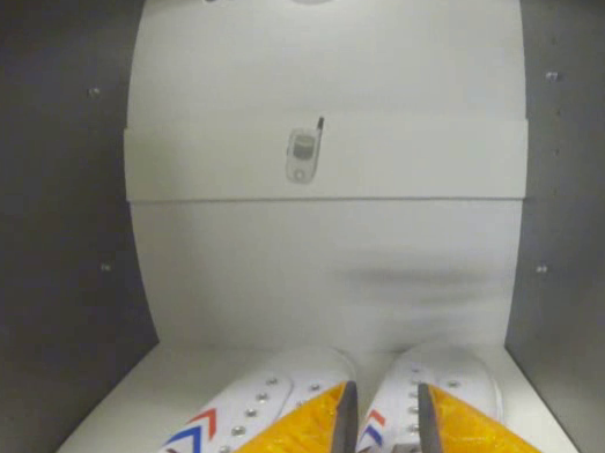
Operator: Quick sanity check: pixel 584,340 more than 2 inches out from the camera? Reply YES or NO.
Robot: YES
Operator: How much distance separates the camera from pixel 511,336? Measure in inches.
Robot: The depth is 10.5 inches.
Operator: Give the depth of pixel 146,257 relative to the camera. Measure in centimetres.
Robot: Maybe 31.9 centimetres.
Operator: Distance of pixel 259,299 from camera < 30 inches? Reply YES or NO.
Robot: YES
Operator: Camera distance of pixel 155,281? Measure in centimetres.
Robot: 32.2 centimetres.
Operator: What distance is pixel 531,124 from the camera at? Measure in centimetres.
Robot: Approximately 23.6 centimetres.
